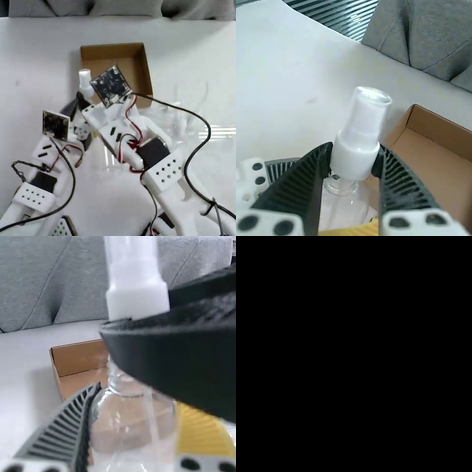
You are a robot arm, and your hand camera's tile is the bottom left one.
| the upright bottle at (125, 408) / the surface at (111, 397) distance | 9 mm. |
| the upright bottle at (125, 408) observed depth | 94 mm. |
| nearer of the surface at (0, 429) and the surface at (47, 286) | The surface at (0, 429). |
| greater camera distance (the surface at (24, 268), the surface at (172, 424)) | The surface at (24, 268). |
